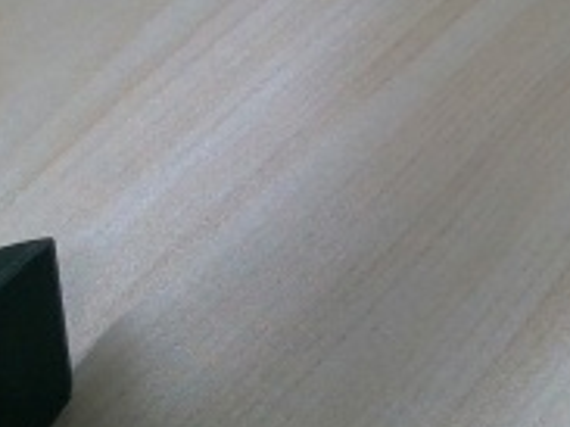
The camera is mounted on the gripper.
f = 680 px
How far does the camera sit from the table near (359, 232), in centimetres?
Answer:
10.8
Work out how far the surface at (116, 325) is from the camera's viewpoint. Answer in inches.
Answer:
4.1
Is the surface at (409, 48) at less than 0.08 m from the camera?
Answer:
No
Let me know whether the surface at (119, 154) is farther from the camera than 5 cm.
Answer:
Yes
